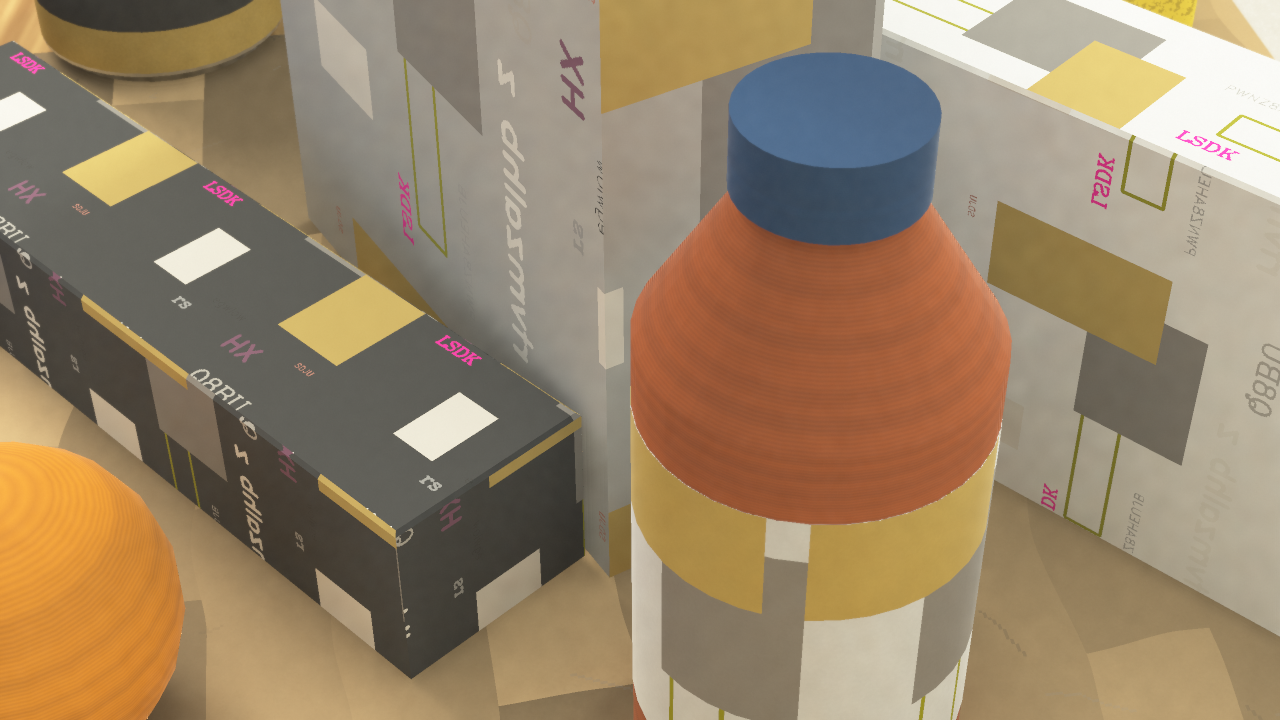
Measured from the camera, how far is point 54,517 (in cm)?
34.2

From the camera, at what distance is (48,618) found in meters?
0.334

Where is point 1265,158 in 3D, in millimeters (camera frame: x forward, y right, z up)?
(353, 107, 34)

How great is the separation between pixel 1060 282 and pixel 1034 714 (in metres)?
0.080

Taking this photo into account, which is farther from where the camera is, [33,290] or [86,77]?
[86,77]

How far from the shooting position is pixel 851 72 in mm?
300

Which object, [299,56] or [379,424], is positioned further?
[299,56]

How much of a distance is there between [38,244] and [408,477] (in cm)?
10.8

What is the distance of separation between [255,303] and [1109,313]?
165mm

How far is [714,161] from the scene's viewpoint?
0.356 meters

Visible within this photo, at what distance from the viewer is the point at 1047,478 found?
0.414m

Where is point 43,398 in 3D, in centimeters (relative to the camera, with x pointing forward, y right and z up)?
(44.7, -12.9, -0.8)

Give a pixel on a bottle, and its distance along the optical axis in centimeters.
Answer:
(814, 418), 29.5 centimeters

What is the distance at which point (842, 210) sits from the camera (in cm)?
28.6

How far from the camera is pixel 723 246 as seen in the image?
11.84 inches

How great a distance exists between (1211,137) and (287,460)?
0.570ft

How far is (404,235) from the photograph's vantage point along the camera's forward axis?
0.441 meters

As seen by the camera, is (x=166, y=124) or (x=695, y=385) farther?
(x=166, y=124)
